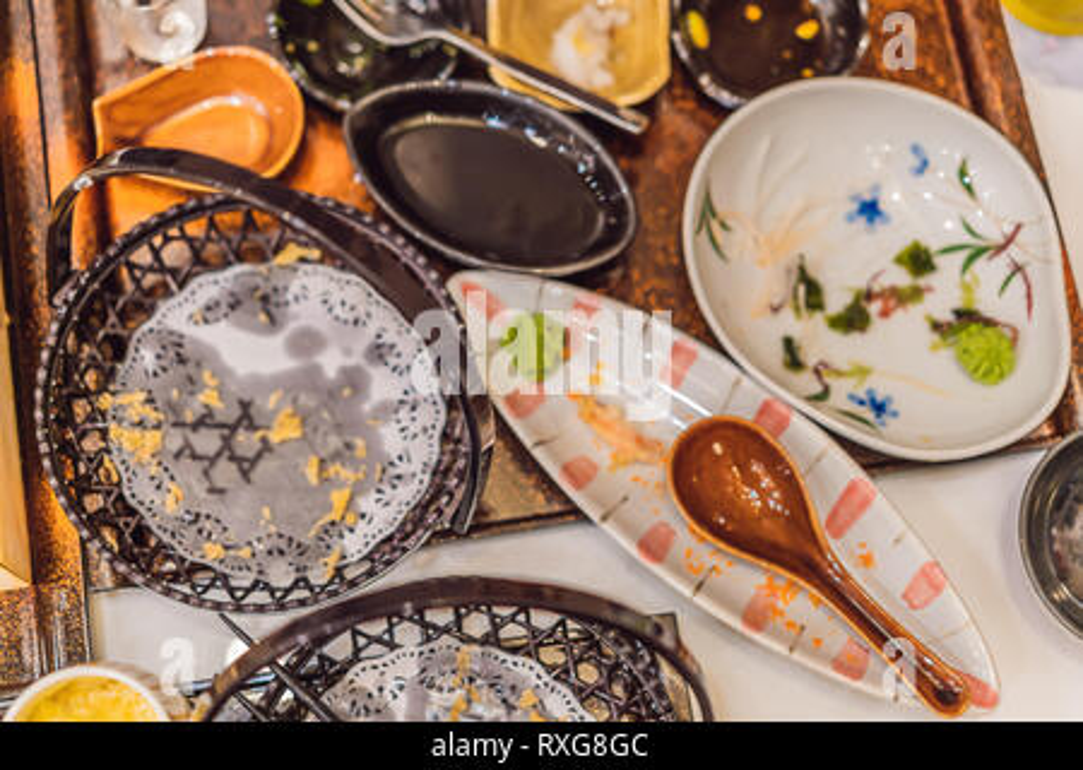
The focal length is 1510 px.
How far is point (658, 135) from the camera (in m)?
0.629
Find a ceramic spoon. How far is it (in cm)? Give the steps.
Location: (788, 537)
Endpoints: (684, 434), (963, 711)
Apparent span = sqrt((963 - 684)^2 + (711 - 434)^2) = 393 px
True span: about 15.4 cm
Distance from the camera = focal length * true span / apparent span = 1510 * 15.4 / 393 = 59.2 cm
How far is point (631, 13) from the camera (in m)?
0.631
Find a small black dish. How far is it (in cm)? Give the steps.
Location: (492, 176)
Endpoints: (347, 119), (634, 234)
Apparent span = sqrt((634 - 347)^2 + (234 - 119)^2) = 309 px
True span: about 12.5 cm
Distance from the camera = focal length * true span / apparent span = 1510 * 12.5 / 309 = 61.1 cm
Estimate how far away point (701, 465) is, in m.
0.597
